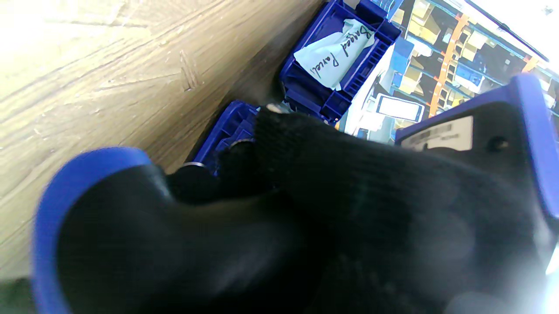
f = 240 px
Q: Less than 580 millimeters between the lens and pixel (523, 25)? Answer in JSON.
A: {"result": false}
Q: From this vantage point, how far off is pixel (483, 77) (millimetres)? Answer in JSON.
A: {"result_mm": 864}
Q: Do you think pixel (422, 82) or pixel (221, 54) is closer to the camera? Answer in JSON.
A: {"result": "pixel (221, 54)"}
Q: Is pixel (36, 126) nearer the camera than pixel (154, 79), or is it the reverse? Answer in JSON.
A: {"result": "pixel (36, 126)"}
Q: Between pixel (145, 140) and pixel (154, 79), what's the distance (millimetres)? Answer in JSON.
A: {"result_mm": 63}
